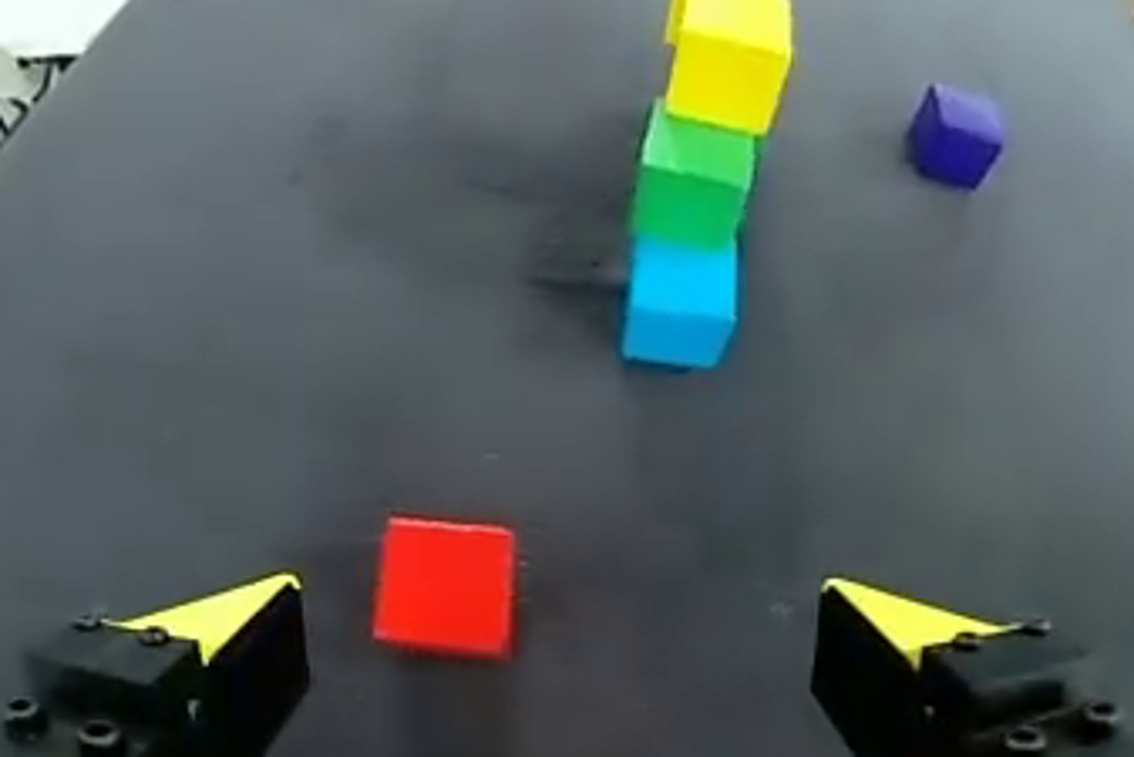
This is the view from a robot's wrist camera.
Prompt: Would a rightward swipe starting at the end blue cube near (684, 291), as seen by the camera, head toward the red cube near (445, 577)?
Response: no

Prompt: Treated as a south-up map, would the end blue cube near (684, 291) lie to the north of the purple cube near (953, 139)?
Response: yes

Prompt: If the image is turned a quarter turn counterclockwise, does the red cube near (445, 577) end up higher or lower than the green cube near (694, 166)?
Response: lower

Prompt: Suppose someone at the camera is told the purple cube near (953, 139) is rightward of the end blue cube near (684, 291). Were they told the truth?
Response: yes

